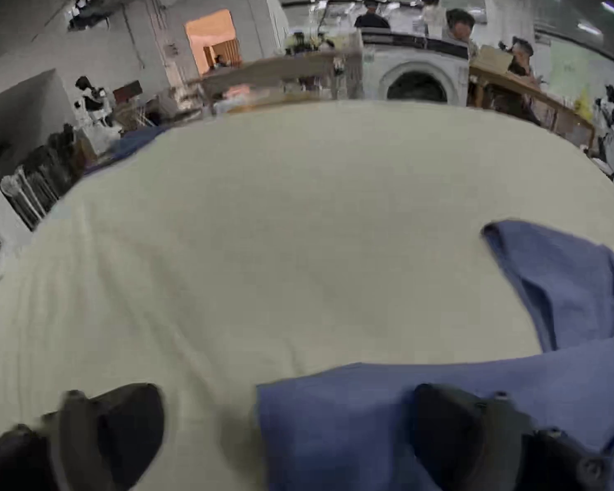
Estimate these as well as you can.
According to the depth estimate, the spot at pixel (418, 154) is 0.291 metres from the camera.
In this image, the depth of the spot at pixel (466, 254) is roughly 0.160 metres.
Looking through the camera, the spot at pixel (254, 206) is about 0.224 metres away.
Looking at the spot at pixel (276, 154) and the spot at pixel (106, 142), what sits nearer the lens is the spot at pixel (276, 154).
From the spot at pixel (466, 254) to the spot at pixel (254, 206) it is 0.193 metres.
